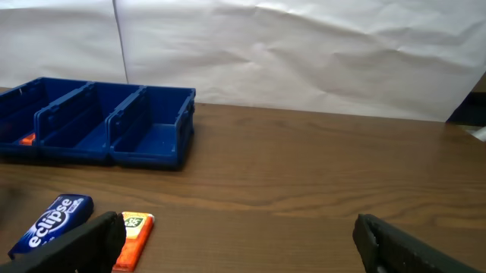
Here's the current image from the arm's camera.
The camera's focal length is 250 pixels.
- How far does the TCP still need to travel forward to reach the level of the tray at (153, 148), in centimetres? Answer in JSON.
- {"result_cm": 29.4}
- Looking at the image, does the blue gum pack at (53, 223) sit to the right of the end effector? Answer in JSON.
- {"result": false}
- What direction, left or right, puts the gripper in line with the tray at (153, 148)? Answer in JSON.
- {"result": "left"}
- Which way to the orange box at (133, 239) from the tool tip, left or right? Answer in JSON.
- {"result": "left"}
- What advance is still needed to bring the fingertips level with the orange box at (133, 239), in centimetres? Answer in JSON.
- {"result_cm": 10.2}
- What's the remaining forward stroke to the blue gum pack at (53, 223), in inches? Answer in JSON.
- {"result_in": 4.2}
